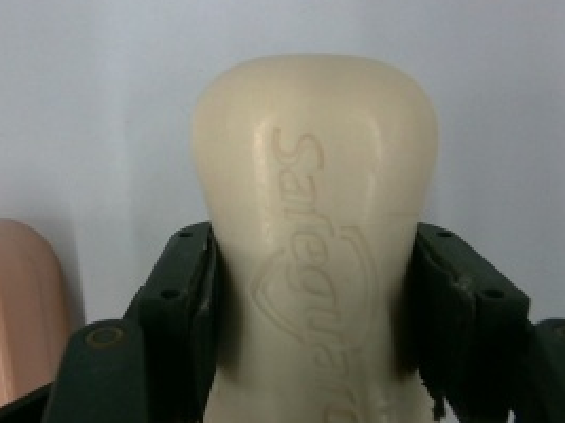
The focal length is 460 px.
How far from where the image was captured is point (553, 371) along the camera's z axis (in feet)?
0.198

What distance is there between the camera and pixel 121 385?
57 millimetres

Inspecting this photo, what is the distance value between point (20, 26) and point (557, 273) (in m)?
0.200

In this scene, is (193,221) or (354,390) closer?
(354,390)

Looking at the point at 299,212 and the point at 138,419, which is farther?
the point at 299,212

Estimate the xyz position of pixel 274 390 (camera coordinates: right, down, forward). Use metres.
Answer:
(-0.002, 0.032, 0.082)

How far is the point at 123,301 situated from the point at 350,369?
0.106 metres

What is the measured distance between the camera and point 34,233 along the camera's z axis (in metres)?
0.158

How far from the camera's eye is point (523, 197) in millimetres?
156

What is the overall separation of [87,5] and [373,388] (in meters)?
0.146

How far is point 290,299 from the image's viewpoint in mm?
81

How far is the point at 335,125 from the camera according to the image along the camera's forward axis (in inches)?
3.11

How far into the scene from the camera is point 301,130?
7.9 centimetres

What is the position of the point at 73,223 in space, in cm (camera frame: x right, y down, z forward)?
(-7.3, 0.4, 15.9)

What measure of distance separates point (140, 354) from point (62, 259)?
0.371 feet

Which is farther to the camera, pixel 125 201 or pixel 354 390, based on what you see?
pixel 125 201

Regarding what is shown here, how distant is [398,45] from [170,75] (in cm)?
7.6

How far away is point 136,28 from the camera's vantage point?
152 millimetres

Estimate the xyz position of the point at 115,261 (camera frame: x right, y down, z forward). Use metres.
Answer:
(-0.059, 0.018, 0.160)

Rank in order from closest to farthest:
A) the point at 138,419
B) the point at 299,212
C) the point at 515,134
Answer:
1. the point at 138,419
2. the point at 299,212
3. the point at 515,134

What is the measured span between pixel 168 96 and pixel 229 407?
10.6 centimetres

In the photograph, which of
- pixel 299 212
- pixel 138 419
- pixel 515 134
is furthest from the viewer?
pixel 515 134

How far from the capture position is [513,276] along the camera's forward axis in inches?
6.25
